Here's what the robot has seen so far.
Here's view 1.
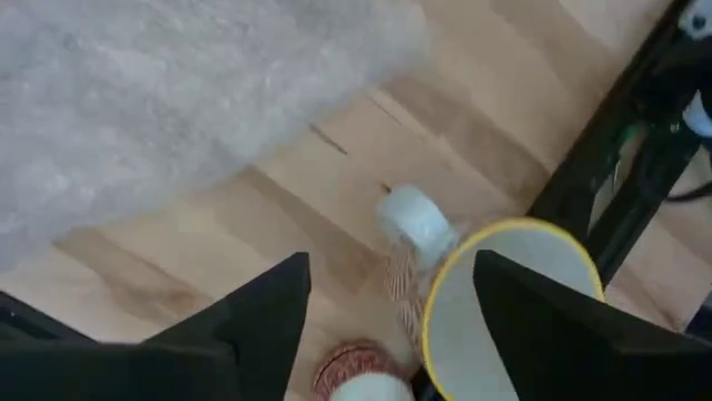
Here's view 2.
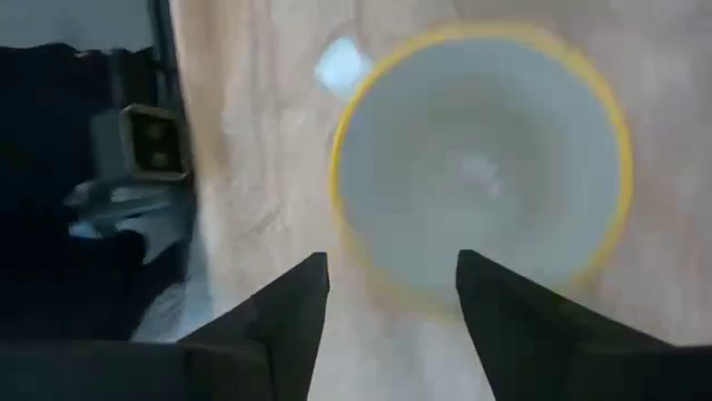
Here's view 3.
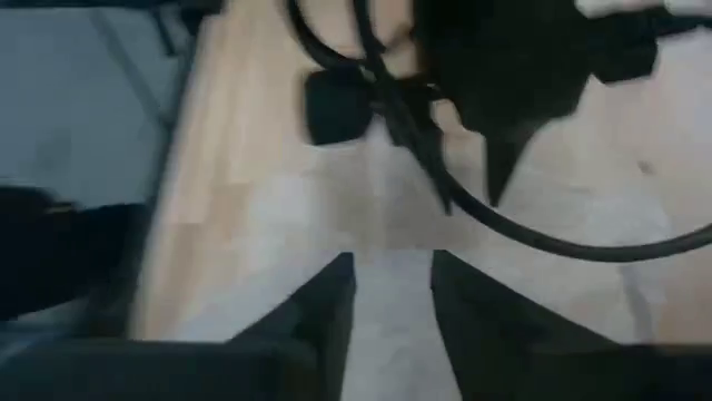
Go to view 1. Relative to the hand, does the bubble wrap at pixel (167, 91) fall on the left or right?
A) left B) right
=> A
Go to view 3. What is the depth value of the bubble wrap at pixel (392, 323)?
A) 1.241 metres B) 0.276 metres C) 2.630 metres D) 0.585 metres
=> B
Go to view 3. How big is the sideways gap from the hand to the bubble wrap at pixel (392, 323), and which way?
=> 0.016 metres to the right
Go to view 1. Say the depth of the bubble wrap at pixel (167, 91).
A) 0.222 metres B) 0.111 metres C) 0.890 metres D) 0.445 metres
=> A
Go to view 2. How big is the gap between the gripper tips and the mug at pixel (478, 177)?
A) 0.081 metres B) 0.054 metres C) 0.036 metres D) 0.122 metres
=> D
